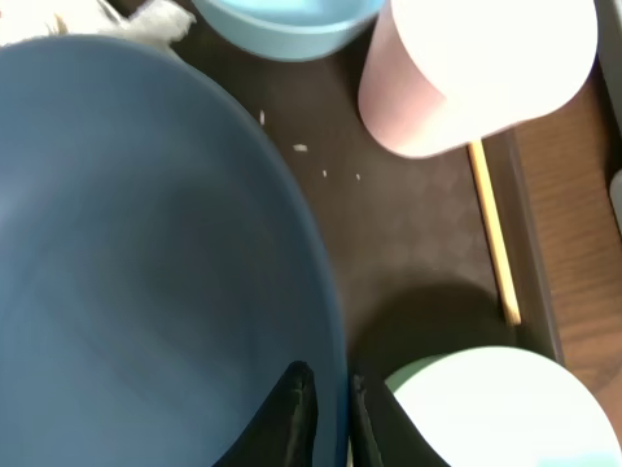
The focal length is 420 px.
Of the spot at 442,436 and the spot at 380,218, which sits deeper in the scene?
spot at 380,218
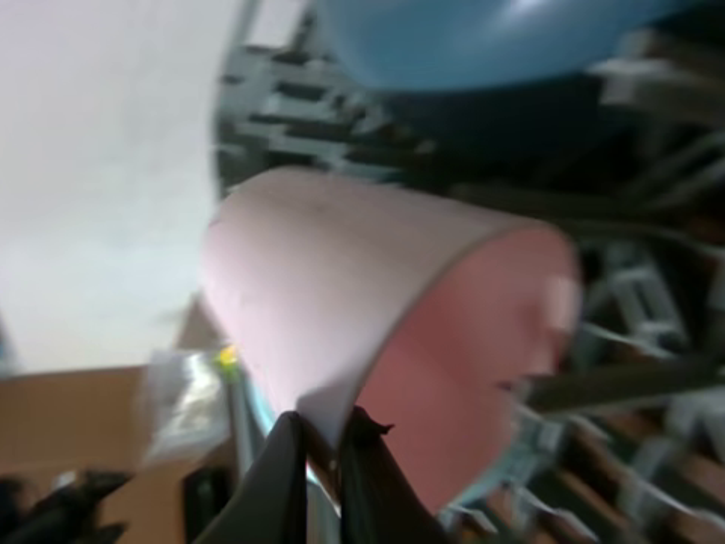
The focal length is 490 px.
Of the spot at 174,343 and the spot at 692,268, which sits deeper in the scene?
spot at 174,343
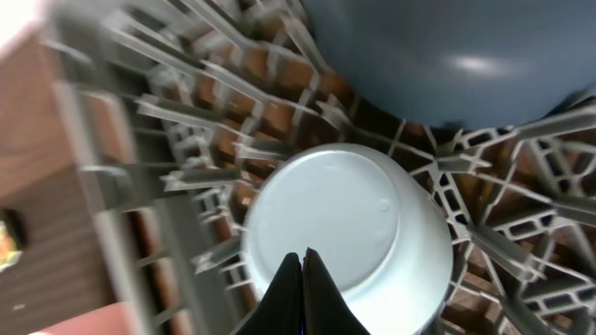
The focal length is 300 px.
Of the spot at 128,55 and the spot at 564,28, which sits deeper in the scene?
spot at 128,55
